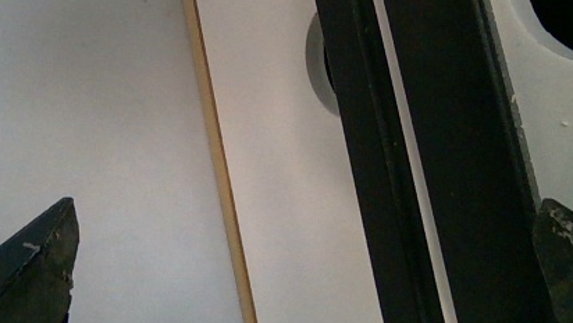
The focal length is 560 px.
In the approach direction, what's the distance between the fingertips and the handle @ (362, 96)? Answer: Roughly 1.2 in.
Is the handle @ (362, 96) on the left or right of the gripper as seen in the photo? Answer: Should be right.
